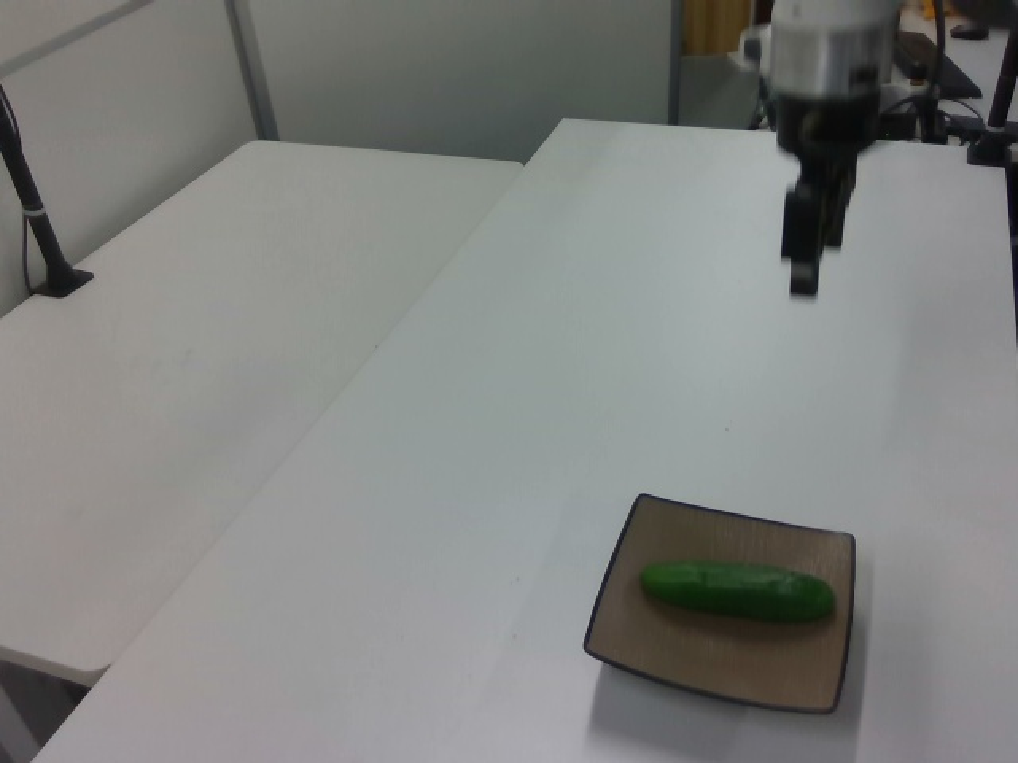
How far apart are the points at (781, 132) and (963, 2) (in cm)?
16.8
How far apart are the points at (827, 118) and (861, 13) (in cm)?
7.7
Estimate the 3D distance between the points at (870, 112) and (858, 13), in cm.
8.2
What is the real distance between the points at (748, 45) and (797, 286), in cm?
19.8
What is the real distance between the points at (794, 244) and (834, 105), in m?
0.110
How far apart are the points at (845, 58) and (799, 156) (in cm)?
8.4
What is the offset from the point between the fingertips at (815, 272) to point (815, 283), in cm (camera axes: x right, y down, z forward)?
-1.5, 1.4, -4.8
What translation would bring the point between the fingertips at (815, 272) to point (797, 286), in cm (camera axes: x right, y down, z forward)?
-2.9, 1.7, -4.7
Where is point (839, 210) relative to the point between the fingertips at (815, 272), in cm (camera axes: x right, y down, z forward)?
2.3, -5.5, 0.6
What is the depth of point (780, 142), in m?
0.763
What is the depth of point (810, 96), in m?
0.725
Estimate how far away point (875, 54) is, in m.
0.693
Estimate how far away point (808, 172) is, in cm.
75.1
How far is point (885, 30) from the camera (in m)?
0.688
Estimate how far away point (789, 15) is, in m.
0.694
